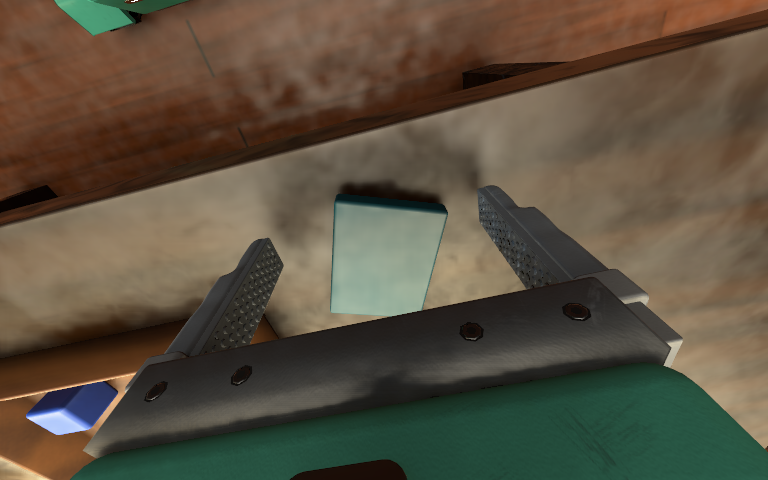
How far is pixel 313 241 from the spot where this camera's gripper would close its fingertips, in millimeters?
43

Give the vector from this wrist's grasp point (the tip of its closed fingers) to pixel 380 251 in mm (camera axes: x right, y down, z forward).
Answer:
(3, 12, 12)

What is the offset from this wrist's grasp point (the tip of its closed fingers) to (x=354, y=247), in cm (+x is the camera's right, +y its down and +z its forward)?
(-1.2, 1.0, 1.0)

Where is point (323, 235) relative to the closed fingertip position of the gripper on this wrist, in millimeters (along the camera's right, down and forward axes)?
(-31, 3, 18)

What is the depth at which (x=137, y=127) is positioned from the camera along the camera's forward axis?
830mm

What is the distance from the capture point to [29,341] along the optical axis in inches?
8.15

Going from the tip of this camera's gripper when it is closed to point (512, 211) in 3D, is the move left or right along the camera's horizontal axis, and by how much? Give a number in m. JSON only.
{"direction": "right", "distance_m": 0.057}

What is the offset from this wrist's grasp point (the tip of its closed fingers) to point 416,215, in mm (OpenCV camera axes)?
(23, -7, 1)

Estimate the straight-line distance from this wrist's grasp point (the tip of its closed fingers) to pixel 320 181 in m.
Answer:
0.04

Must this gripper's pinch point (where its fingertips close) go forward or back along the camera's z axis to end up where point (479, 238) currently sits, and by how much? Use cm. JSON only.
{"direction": "forward", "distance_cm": 2.4}

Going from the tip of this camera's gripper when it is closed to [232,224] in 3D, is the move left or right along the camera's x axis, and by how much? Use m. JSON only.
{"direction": "left", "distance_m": 0.083}

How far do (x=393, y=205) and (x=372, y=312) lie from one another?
78mm

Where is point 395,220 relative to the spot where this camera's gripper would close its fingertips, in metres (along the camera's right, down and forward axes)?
(0.011, -0.005, 0.002)

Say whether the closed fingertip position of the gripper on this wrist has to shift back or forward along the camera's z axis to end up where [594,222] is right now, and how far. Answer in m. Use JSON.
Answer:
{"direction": "forward", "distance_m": 0.021}

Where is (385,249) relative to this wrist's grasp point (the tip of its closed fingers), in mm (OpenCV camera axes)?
(6, 11, 11)

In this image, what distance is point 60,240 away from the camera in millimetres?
166

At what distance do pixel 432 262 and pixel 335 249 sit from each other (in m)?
0.06

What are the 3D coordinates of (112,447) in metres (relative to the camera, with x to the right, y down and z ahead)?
(-0.053, 0.041, 0.055)

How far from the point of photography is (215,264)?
0.18 meters

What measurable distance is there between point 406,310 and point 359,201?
83 millimetres
